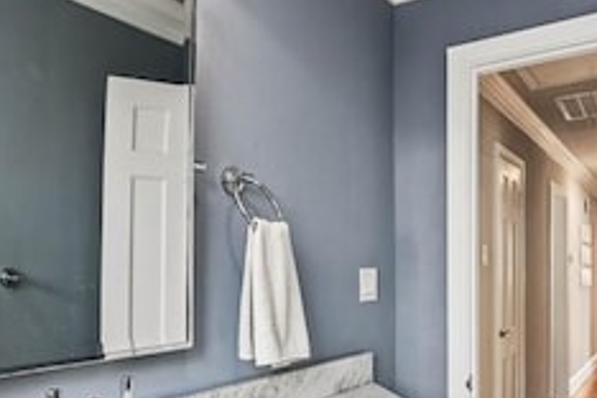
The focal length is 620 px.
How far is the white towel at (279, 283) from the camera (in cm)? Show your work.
Opposite edges: (274, 219), (274, 368)
True size ≈ 36.5 cm
Size in pixels = 368 - 219 = 149 px
Distance = focal length · true size / size in pixels = 620 · 36.5 / 149 = 151.9 cm
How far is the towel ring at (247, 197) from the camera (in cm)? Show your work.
Opposite edges: (231, 165), (270, 220)
True size ≈ 17.2 cm
Size in pixels = √((270 - 231)² + (220 - 165)²) = 67 px
Distance = focal length · true size / size in pixels = 620 · 17.2 / 67 = 159.2 cm
